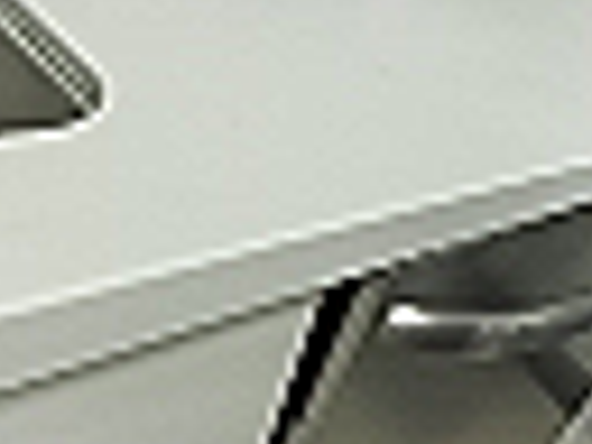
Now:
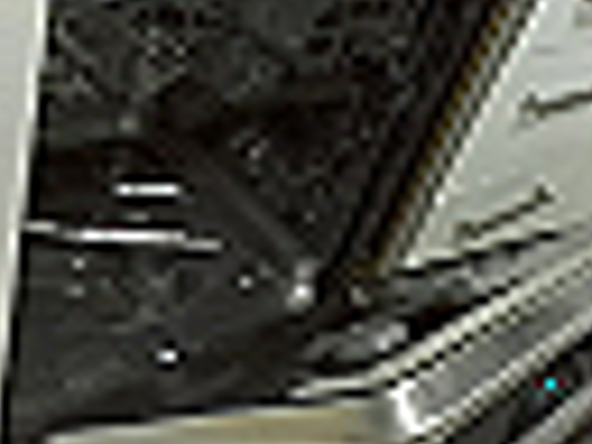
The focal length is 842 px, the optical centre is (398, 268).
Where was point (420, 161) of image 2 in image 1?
hidden
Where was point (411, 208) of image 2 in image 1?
hidden
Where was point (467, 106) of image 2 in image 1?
hidden
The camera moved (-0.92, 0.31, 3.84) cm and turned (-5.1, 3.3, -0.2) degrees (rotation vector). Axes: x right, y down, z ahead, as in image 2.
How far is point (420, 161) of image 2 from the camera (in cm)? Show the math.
Match in image 1: hidden, so can't triangulate
Depth by eye ~ 111.2 cm
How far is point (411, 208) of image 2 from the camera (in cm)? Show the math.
Match in image 1: hidden, so can't triangulate
Depth by eye ~ 114.3 cm
